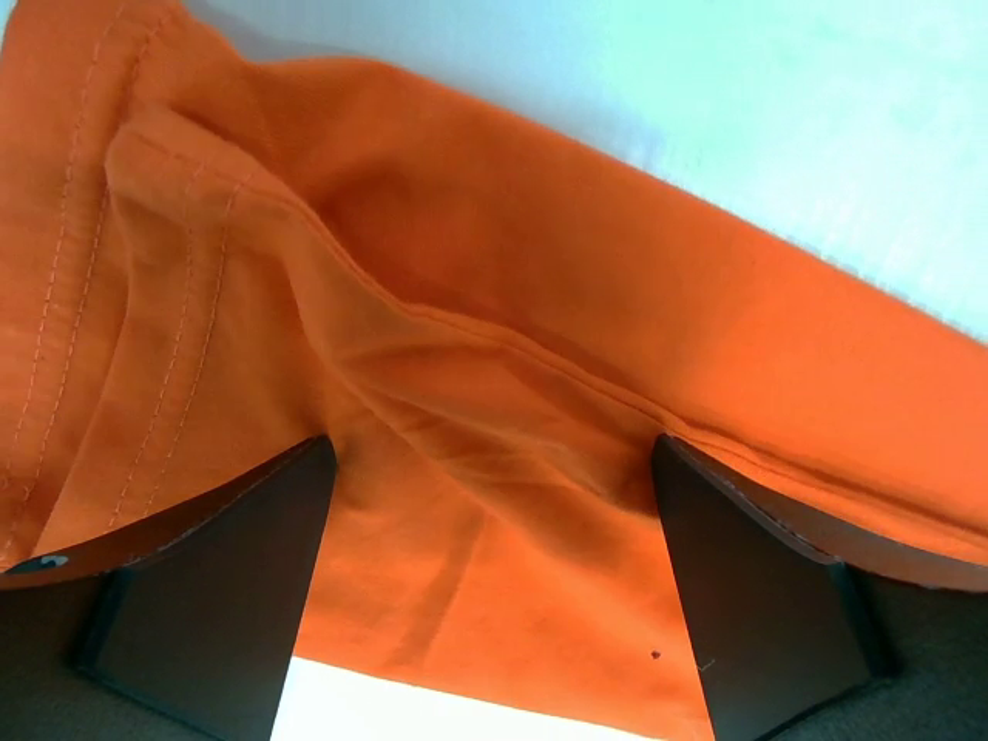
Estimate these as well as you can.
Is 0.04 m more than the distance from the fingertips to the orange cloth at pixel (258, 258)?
No.
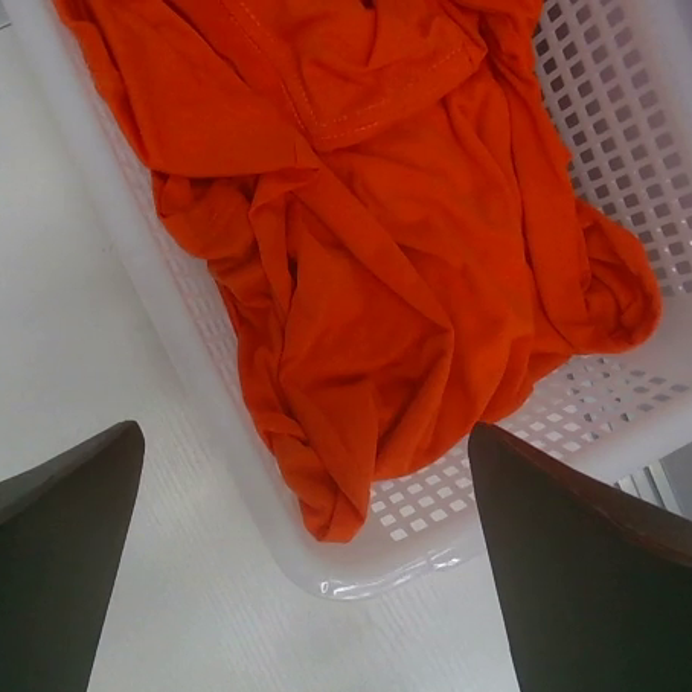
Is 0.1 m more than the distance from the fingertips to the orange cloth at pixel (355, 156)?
No.
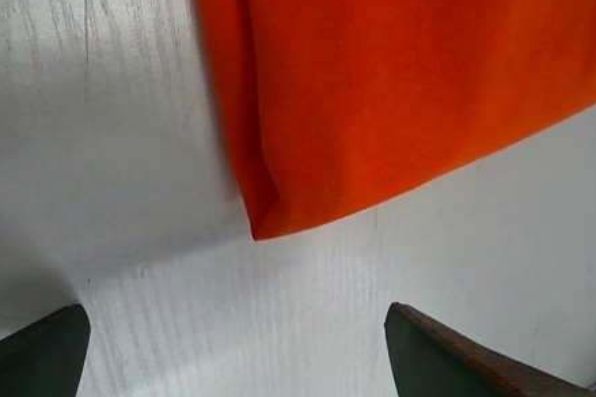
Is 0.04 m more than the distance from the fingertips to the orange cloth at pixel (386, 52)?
No.
